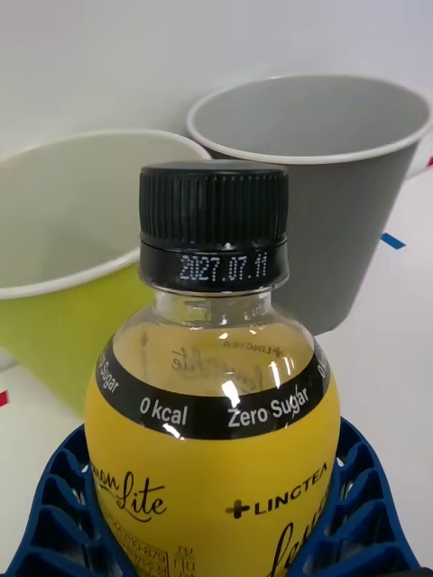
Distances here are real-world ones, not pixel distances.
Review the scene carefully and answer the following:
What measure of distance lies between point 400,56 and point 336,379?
414 millimetres

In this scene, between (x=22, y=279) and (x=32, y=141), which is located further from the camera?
(x=22, y=279)

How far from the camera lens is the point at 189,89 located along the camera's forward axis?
0.345 meters

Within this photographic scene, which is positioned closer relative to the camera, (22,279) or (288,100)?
(22,279)

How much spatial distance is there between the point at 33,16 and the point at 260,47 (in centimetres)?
20.9

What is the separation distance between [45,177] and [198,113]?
0.151 m

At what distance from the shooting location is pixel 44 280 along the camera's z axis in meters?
0.346

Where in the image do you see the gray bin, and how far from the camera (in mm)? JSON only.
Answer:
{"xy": [343, 180], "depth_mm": 252}

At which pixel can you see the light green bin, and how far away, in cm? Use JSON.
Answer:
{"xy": [62, 297], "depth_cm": 17.8}

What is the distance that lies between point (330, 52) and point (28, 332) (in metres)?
0.426

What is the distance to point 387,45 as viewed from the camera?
1.407 feet

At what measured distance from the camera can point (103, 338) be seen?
219 millimetres

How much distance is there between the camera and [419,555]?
26.4cm

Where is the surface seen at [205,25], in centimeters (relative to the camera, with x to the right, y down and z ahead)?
(-0.9, -24.2, 32.0)

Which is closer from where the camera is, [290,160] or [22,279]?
[290,160]

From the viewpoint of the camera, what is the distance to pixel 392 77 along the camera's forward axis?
462mm

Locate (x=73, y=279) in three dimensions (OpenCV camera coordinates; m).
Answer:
(-0.070, -0.006, 0.174)

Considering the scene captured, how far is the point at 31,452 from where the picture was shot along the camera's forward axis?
34.7 cm

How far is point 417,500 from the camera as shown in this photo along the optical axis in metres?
0.287

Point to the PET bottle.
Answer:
(212, 397)
